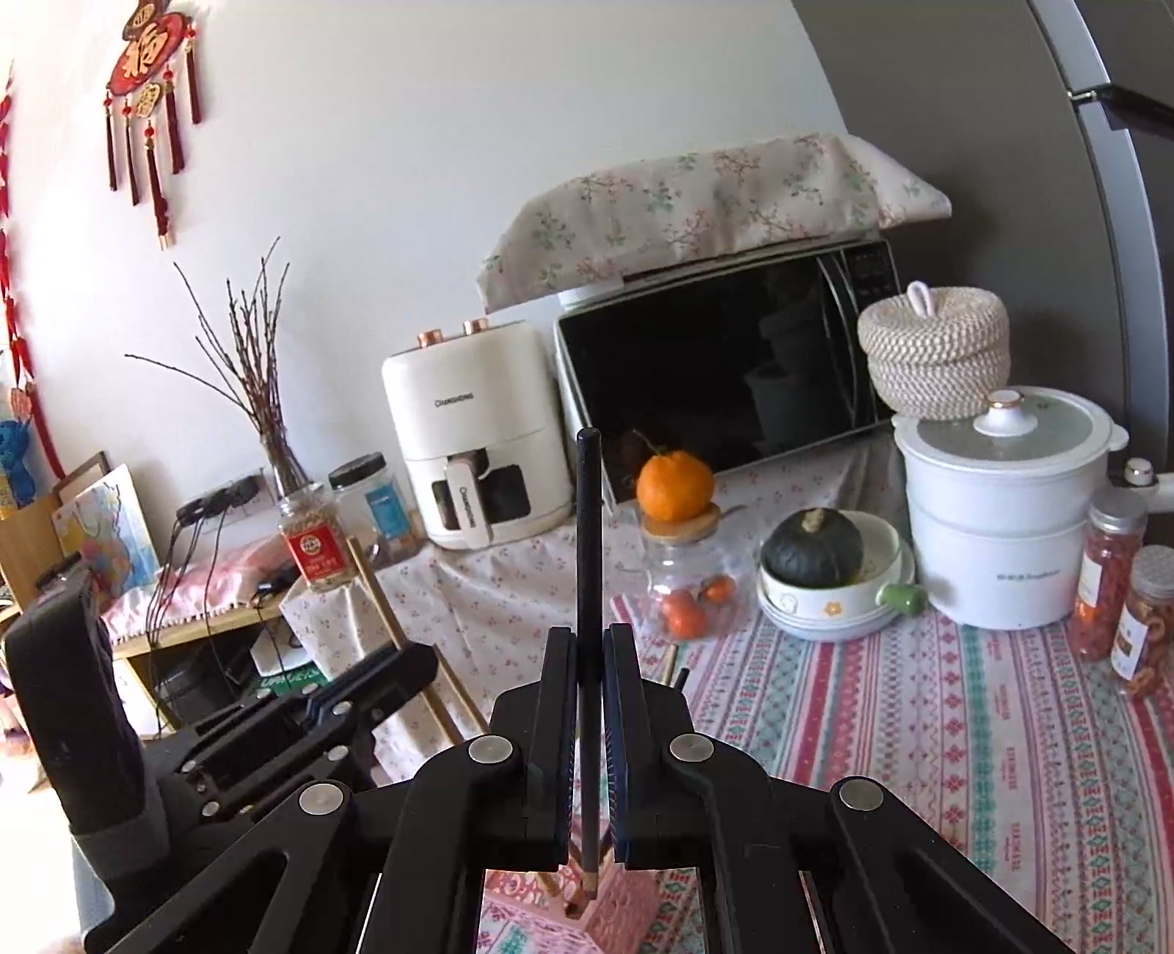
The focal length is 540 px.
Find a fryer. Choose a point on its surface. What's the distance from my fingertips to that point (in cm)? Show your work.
Where the fingertips would meet: pixel (593, 641), depth ≈ 12.9 cm
Fryer: pixel (478, 434), depth ≈ 70.3 cm
Ahead = object depth − fingertip depth = 70.3 − 12.9 = 57.4 cm
Right of the fingertips ≈ -14.8 cm
Down from the fingertips ≈ -11.4 cm
Total distance = √(ahead² + right² + down²) = √(57.4² + (-14.8)² + (-11.4)²) = 60.4 cm
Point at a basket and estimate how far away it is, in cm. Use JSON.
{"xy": [624, 907], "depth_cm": 25.3}
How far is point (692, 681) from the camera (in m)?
0.517
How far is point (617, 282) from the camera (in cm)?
59.4
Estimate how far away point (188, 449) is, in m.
0.932
